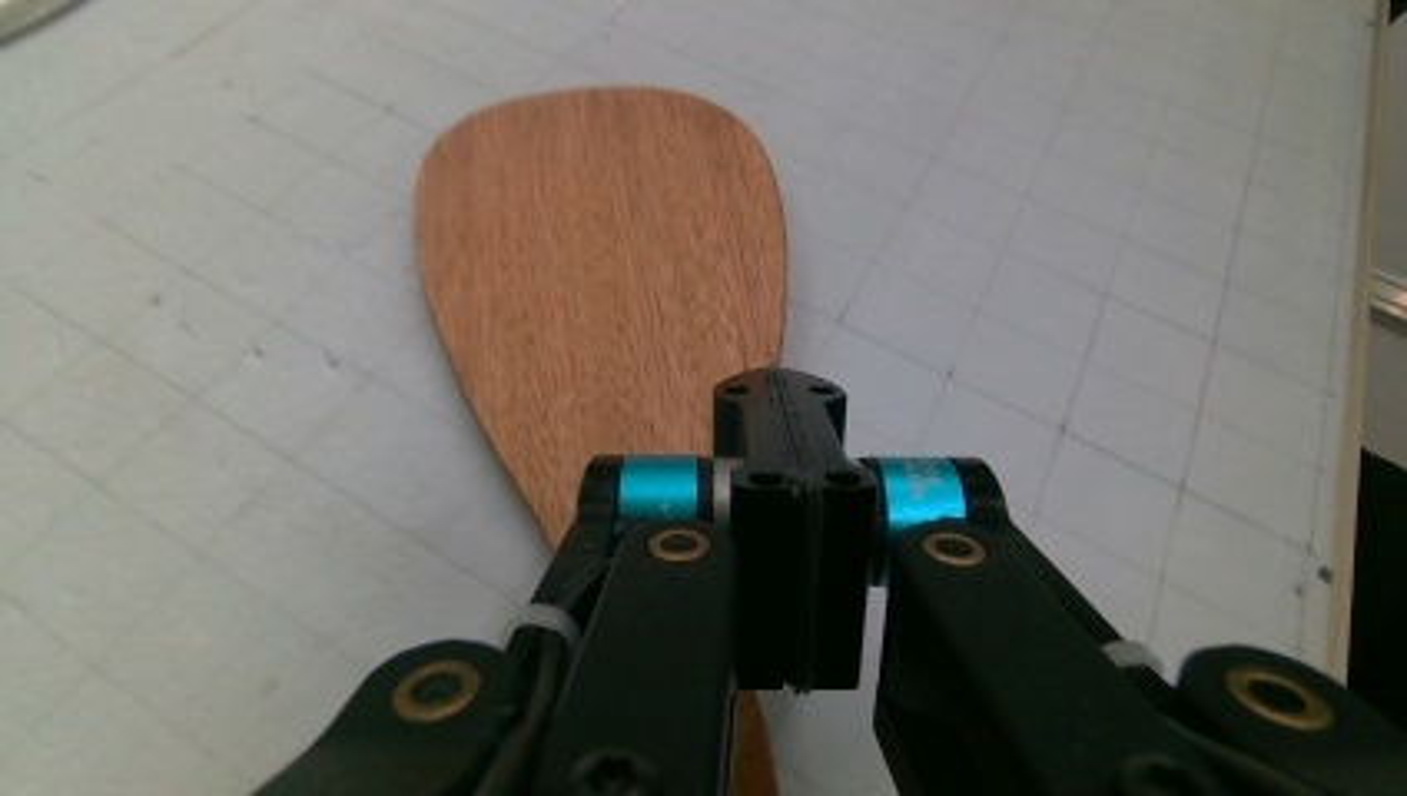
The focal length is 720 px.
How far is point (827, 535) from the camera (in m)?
0.072
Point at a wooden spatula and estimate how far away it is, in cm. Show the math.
Position in the image: (605, 280)
Opposite edges: (449, 360), (776, 197)
Size in pixels = √((776 - 449)² + (360 - 197)²) = 365 px
True size ≈ 7.8 cm
Depth = focal length · true size / size in pixels = 720 · 7.8 / 365 = 15.4 cm
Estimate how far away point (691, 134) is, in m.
0.168
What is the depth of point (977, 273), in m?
0.159
